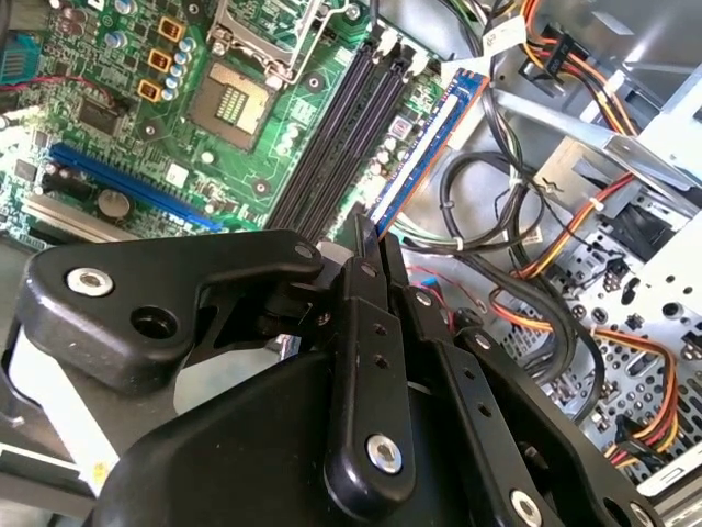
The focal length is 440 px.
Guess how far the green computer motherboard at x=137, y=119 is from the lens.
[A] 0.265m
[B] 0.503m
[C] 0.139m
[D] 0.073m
A
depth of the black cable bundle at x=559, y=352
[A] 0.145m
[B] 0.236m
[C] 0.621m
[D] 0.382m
B
